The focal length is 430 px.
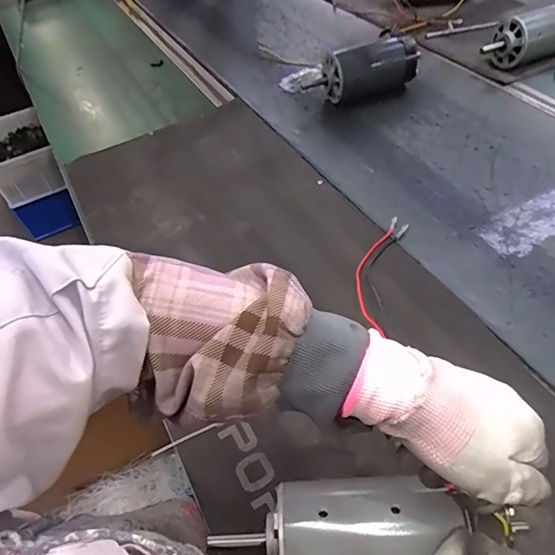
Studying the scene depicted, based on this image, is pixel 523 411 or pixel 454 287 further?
pixel 454 287

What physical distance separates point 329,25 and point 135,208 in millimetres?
730

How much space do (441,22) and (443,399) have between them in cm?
104.5

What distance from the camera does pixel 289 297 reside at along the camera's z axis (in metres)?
0.224

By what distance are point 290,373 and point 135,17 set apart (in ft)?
4.209

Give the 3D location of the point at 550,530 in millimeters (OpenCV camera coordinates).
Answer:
(222, 206, 329)

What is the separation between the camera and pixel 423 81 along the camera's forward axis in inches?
33.98

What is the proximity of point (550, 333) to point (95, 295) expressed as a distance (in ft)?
1.515

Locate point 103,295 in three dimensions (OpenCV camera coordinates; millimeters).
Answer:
(-86, 10, 209)

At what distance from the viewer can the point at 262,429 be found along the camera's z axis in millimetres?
404

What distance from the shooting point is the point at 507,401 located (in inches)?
9.69

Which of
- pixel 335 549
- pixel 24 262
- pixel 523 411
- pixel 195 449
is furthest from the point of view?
pixel 195 449

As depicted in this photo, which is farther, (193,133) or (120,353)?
(193,133)

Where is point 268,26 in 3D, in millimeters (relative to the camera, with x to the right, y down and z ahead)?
(-22, -603, 1089)

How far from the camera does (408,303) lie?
19.23 inches

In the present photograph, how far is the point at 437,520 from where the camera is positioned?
0.270m

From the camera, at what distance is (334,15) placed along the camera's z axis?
1.100 m

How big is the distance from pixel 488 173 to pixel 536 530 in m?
0.498

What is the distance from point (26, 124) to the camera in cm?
179.2

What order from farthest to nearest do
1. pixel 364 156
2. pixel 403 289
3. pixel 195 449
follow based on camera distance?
pixel 364 156
pixel 403 289
pixel 195 449

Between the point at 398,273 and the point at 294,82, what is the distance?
0.544 metres

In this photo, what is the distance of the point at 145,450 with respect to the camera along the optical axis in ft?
3.316

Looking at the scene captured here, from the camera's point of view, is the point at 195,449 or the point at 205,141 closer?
the point at 195,449
